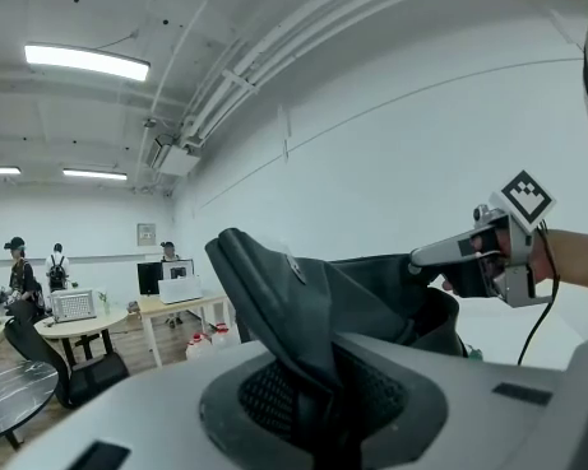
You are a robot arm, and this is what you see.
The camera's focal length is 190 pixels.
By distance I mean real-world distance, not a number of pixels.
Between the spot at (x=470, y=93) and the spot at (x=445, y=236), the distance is 38.2 in.
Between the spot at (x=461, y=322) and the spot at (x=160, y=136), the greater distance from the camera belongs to the spot at (x=160, y=136).
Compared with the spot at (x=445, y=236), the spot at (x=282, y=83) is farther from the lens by 41.7 in.
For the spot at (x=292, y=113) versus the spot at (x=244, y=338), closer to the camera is the spot at (x=244, y=338).
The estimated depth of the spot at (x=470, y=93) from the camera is 29.9 in.
